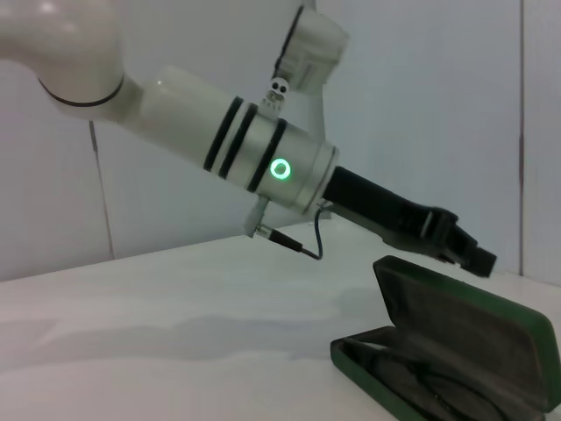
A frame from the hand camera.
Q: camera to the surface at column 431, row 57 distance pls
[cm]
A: 64.4 cm
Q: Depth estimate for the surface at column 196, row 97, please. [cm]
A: 34.4 cm
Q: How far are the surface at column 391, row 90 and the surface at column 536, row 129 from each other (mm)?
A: 225 mm
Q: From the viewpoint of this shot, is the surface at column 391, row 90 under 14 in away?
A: no
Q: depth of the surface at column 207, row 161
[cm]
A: 35.2 cm
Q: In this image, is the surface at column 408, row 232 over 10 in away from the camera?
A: yes
